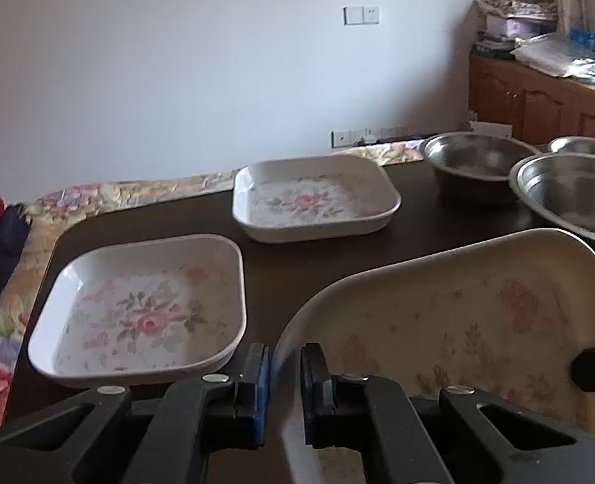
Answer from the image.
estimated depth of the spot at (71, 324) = 302 mm
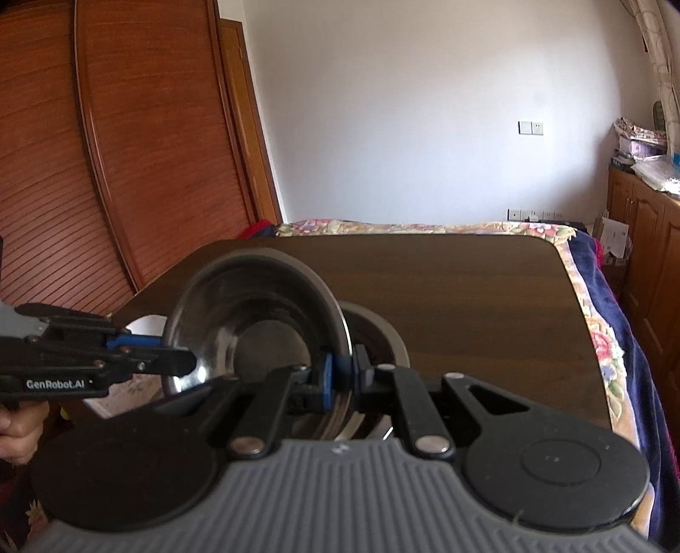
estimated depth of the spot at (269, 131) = 2256 mm
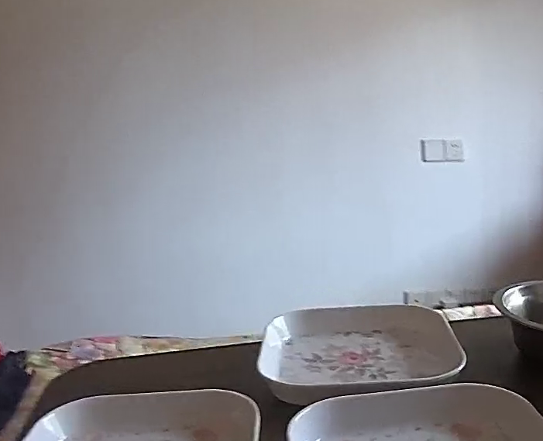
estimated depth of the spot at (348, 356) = 414 mm
